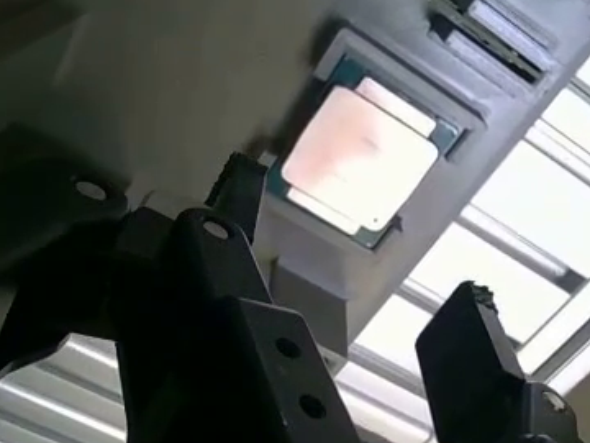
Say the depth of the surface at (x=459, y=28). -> Around 0.186 m
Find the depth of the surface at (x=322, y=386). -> Around 0.081 m
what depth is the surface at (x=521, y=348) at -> Around 0.275 m
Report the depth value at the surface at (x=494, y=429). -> Around 0.114 m
